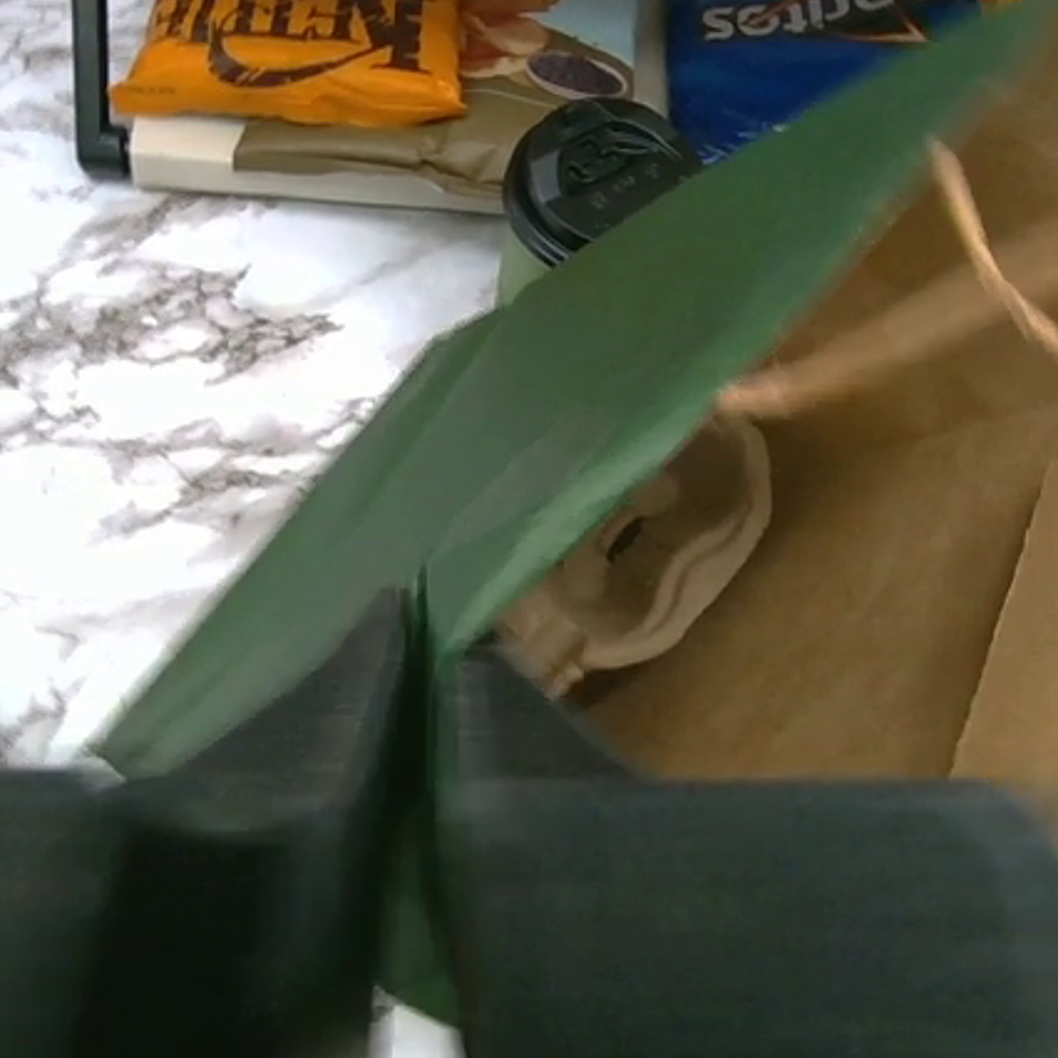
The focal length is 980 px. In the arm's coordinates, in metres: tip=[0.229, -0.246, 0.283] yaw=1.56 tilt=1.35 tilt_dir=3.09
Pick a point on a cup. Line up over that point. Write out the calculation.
Cup: pixel (599, 157)
Going straight down, the gripper lands at: (334, 841)
Error right in the picture ≈ 0.087 m
Error up in the picture ≈ 0.257 m
Picture right, in the arm's axes = (cos(yaw), sin(yaw)) = (cos(1.56), sin(1.56)) = (0.011, 1.000)
Picture up, in the arm's axes = (-sin(yaw), cos(yaw)) = (-1.000, 0.011)
Move = error right × picture right + error up × picture up = 0.087 × (0.011, 1.000) + 0.257 × (-1.000, 0.011) = (-0.256, 0.090) m
Goal = tip + move = (0.229, -0.246) + (-0.256, 0.090) = (-0.027, -0.156) m
Length of the move = √((-0.256)² + 0.090²) = 0.271 m
Already lined up (within 0.02 m)? 0.271 ≥ 0.02, so no
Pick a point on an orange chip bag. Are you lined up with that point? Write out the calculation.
Orange chip bag: pixel (306, 6)
Going straight down, the gripper lands at: (334, 841)
Error right in the picture ≈ -0.041 m
Error up in the picture ≈ 0.370 m
Picture right, in the arm's axes = (cos(yaw), sin(yaw)) = (cos(1.56), sin(1.56)) = (0.011, 1.000)
Picture up, in the arm's axes = (-sin(yaw), cos(yaw)) = (-1.000, 0.011)
Move = error right × picture right + error up × picture up = -0.041 × (0.011, 1.000) + 0.370 × (-1.000, 0.011) = (-0.370, -0.037) m
Goal = tip + move = (0.229, -0.246) + (-0.370, -0.037) = (-0.141, -0.283) m
Length of the move = √((-0.370)² + (-0.037)²) = 0.372 m
Lined up (within 0.02 m)? 0.372 ≥ 0.02, so no
